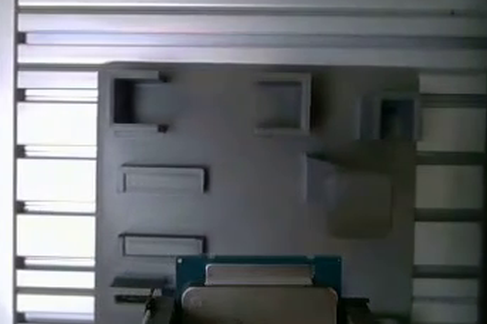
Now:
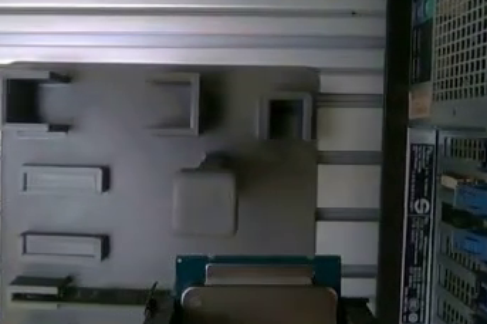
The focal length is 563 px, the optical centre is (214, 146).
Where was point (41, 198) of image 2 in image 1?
[140, 199]
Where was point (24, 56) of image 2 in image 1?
[121, 56]
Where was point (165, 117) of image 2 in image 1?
[267, 117]
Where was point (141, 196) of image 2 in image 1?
[240, 197]
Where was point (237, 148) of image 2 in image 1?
[338, 149]
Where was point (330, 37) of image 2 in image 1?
[430, 37]
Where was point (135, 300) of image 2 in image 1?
hidden
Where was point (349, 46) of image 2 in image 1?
[450, 46]
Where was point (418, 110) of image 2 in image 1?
out of view
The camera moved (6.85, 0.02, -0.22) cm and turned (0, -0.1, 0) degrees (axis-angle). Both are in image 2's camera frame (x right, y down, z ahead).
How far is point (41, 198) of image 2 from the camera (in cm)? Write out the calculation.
In image 1: (140, 199)
Lens distortion: small
Without the rotation = (140, 199) rotated by (0, 0.1, 0) degrees = (141, 199)
Shift in x = 141 - 41 = 100 px
Pixels from centre = 141 - 214 = -73 px
Depth = (focal length × move right - pixels from centre × move ahead) / shift = (563 × 6.85 - (-73) × (-0.22)) / 100 = (3856.55 - 16.06) / 100 = 3840.49 / 100 = 38.4 cm
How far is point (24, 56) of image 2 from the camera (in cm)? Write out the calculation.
In image 1: (121, 56)
Lens distortion: small
Without the rotation = (121, 56) rotated by (0, 0.1, 0) degrees = (122, 56)
Shift in x = 122 - 24 = 98 px
Pixels from centre = 122 - 214 = -92 px
Depth = (focal length × move right - pixels from centre × move ahead) / shift = (563 × 6.85 - (-92) × (-0.22)) / 98 = (3856.55 - 20.24) / 98 = 3836.31 / 98 = 39.1 cm
